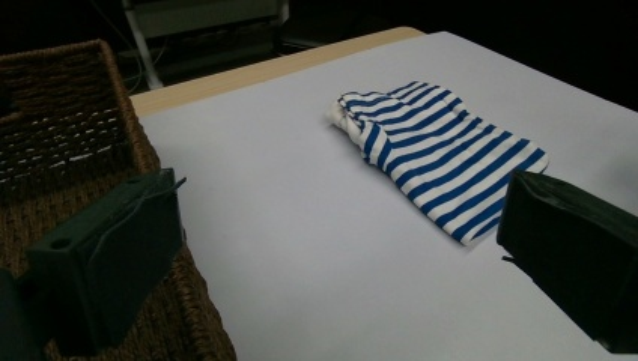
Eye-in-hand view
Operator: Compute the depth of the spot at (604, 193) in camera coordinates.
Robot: About 345 millimetres.
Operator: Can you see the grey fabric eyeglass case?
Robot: No.
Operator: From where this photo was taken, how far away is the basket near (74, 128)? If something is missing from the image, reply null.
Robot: About 326 millimetres.
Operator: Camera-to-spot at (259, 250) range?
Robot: About 285 millimetres.
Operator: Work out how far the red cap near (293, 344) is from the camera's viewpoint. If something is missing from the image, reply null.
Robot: null
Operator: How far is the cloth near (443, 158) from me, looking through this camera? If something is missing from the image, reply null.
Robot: About 352 millimetres.
